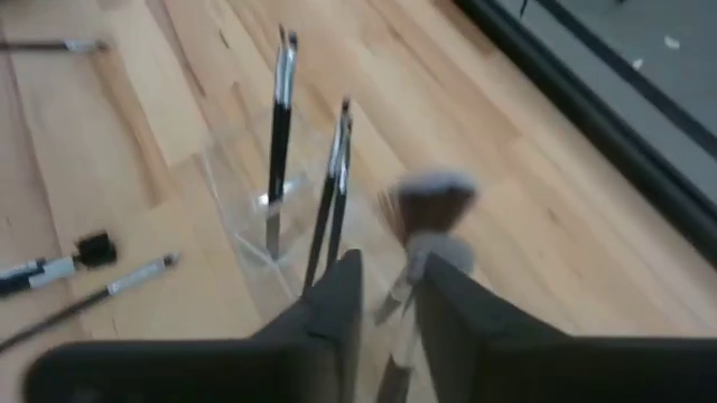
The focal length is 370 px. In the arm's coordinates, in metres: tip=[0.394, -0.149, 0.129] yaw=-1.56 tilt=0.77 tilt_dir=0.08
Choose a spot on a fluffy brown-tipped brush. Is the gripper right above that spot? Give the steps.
Fluffy brown-tipped brush: pixel (428, 204)
Where the gripper would land: (386, 318)
Gap right in the picture ≈ 0.015 m
Gap up in the picture ≈ 0.025 m
Picture right, in the arm's axes = (cos(yaw), sin(yaw)) = (cos(-1.56), sin(-1.56)) = (0.011, -1.000)
Picture up, in the arm's axes = (-sin(yaw), cos(yaw)) = (1.000, 0.011)
Move = gap right * picture right + gap up * picture up = 0.015 * (0.011, -1.000) + 0.025 * (1.000, 0.011) = (0.025, -0.015) m
Target = tip + move = (0.394, -0.149) + (0.025, -0.015) = (0.419, -0.164) m
Distance to move = sqrt(0.025^2 + (-0.015)^2) = 0.029 m
Lined up (within 0.02 m)? 0.029 >= 0.02, so no
